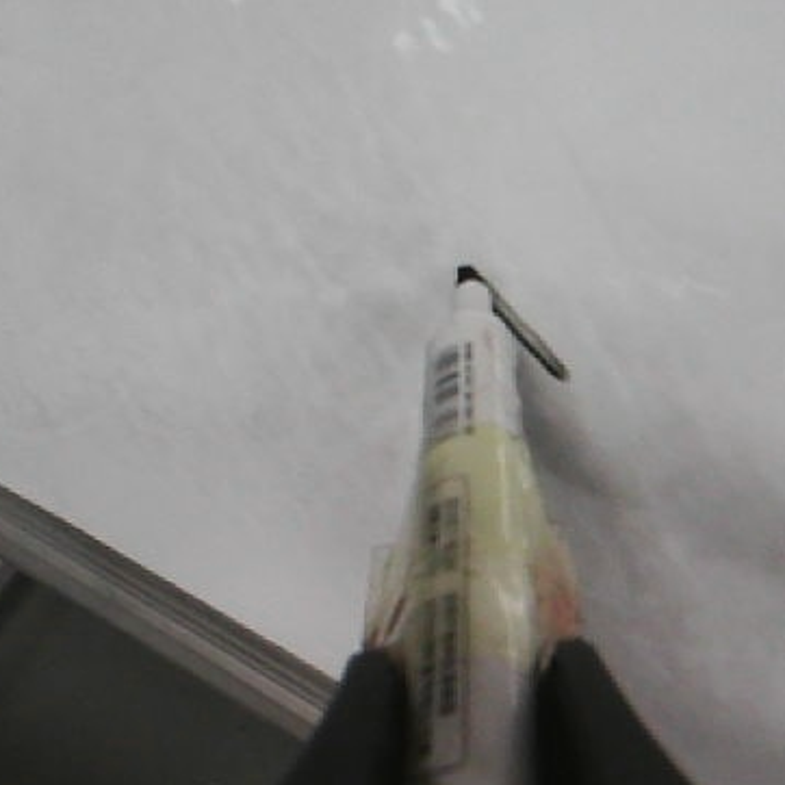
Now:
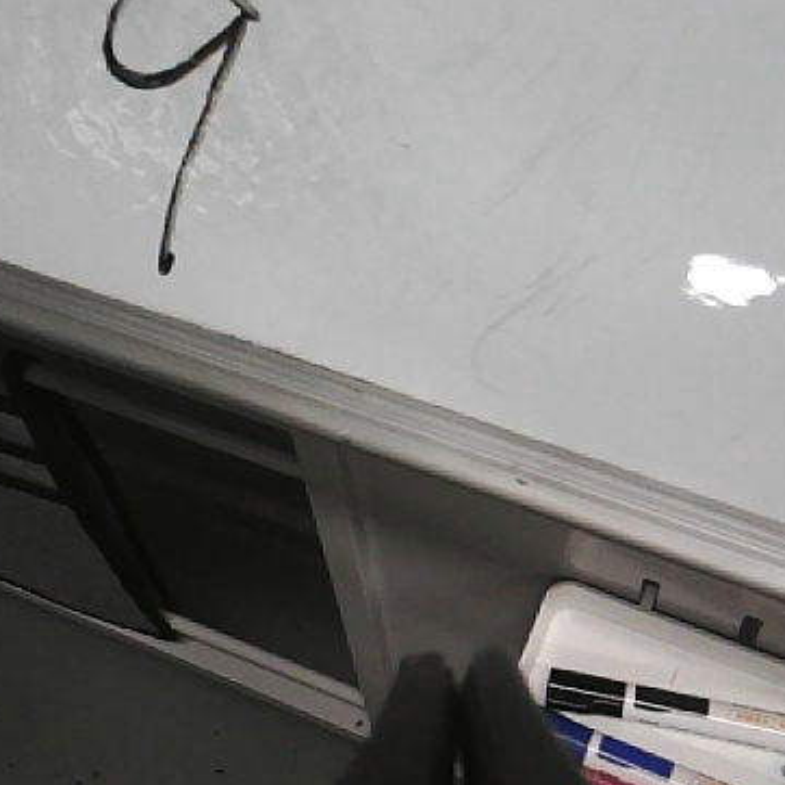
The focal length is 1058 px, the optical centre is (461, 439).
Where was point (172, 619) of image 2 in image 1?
hidden
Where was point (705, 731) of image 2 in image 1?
out of view
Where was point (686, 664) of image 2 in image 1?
out of view
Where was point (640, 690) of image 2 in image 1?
out of view
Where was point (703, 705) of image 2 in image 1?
out of view
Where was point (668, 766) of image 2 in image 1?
out of view
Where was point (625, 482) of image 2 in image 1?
out of view
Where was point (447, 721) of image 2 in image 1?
on the gripper
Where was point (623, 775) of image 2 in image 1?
out of view
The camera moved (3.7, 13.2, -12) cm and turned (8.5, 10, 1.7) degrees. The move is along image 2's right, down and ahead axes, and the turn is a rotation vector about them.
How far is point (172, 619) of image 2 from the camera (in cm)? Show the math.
In image 1: hidden, so can't triangulate
Depth ≈ 69.9 cm
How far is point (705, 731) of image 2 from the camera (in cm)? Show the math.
In image 1: out of view, so can't triangulate
Depth ≈ 41.2 cm
